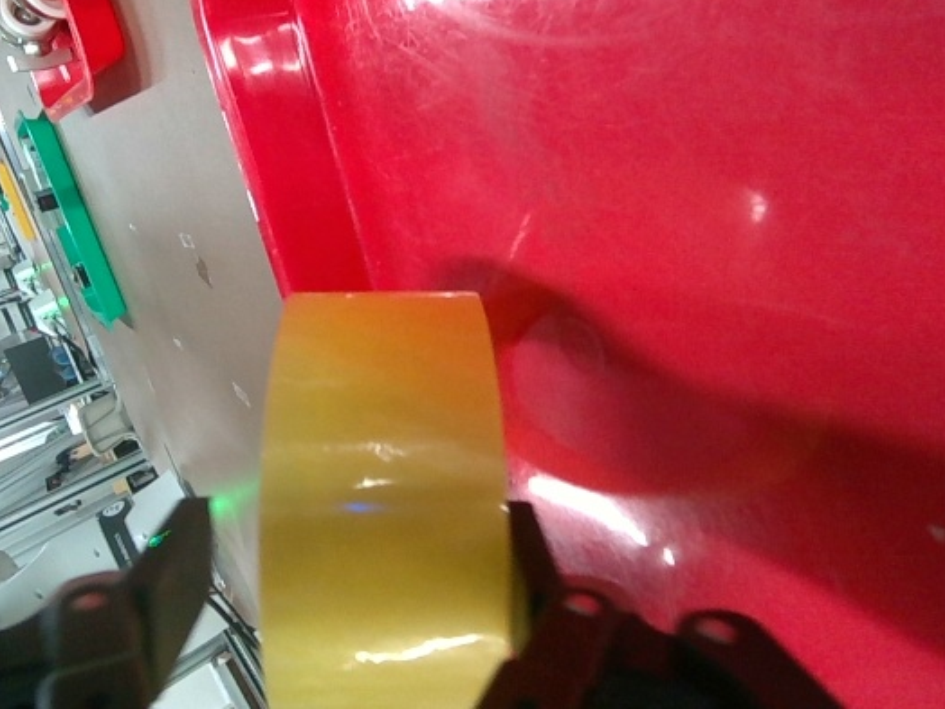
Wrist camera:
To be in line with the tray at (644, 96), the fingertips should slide 5.7 centimetres right.
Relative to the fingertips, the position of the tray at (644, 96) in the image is higher.
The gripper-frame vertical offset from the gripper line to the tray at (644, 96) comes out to 9.8 centimetres up.
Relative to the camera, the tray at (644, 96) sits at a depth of 13.5 centimetres.
